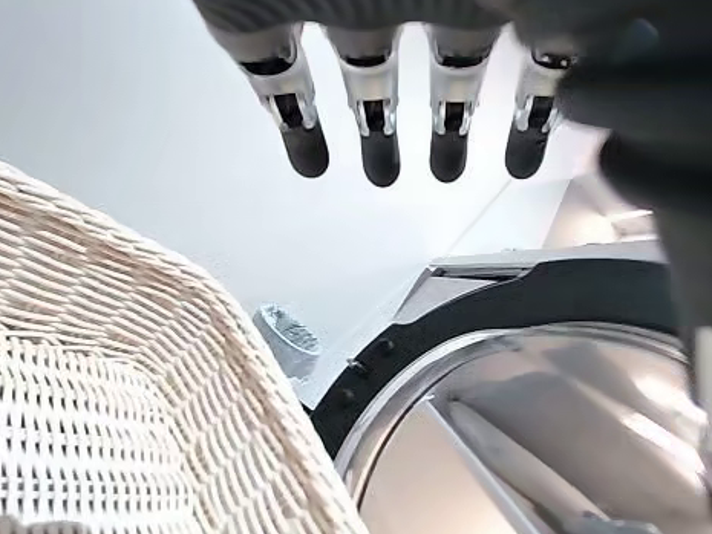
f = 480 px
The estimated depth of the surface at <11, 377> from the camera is 241 mm.
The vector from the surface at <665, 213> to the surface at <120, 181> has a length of 843 mm.
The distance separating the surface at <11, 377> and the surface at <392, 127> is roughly 218 mm.
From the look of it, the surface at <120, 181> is 792 mm from the camera.
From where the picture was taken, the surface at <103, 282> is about 279 mm away.
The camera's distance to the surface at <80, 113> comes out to 733 mm.
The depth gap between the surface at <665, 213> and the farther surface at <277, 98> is 75 mm.
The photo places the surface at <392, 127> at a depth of 167 mm.
